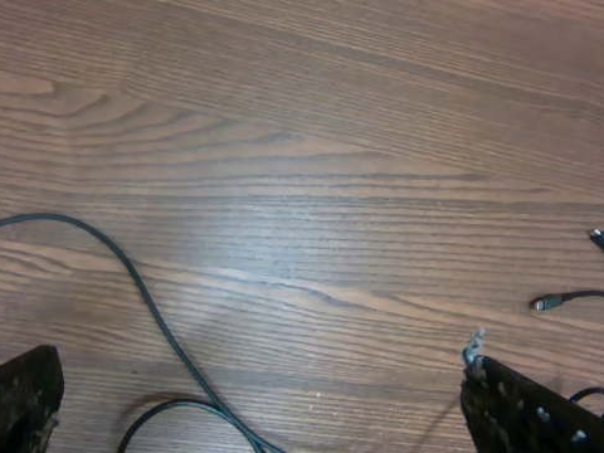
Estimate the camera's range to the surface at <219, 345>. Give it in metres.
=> Depth: 0.30 m.
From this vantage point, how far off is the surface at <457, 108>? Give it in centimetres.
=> Somewhere near 39 cm.
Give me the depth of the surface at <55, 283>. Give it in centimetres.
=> It's 27 cm away.
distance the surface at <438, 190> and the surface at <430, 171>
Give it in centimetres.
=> Estimated: 2 cm.
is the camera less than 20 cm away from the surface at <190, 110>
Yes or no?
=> No.
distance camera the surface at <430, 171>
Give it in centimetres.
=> About 37 cm.
